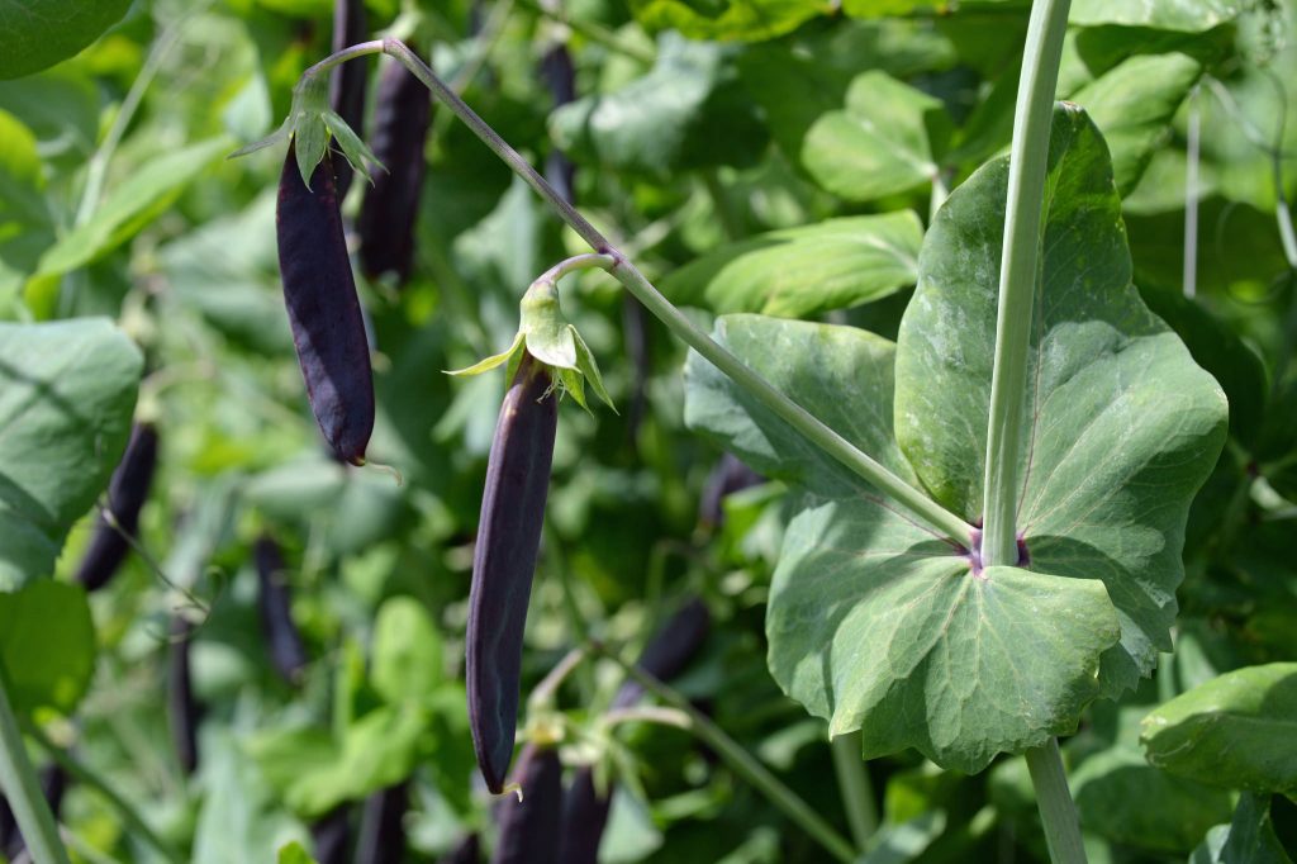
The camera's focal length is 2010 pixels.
distance camera to the young pea pod @ <508, 561>:
30.3 cm
the large green leaf @ <1078, 394> observed depth:
32.8 cm
real distance the large green leaf @ <1078, 394> to the spot at <1195, 637>:
9.3 cm
range to the green stem @ <670, 314>:
30.4 cm
